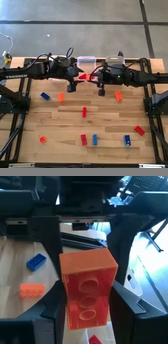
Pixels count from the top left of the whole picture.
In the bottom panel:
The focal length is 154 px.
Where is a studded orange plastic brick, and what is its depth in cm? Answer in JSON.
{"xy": [88, 286], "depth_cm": 9.1}
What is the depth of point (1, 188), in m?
0.793
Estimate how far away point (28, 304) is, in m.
0.400
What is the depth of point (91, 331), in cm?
39.9
